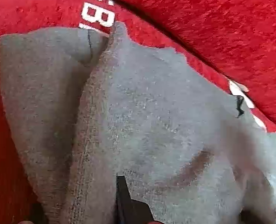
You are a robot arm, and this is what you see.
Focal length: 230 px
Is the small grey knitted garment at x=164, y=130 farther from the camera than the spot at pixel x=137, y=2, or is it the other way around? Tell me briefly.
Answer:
My answer is the spot at pixel x=137, y=2.
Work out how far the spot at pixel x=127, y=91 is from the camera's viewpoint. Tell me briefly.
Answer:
16.2 centimeters.
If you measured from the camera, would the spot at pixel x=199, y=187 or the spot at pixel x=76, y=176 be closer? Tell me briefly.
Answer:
The nearer one is the spot at pixel x=76, y=176.
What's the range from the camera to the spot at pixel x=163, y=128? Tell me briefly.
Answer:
That's 17.3 centimeters.
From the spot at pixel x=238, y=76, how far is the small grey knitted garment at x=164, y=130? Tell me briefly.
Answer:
They're about 20.6 centimeters apart.
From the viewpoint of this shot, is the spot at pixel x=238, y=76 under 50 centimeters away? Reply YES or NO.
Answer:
YES
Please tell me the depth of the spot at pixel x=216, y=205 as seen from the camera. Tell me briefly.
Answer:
The camera is 16.9 centimeters from the spot at pixel x=216, y=205.
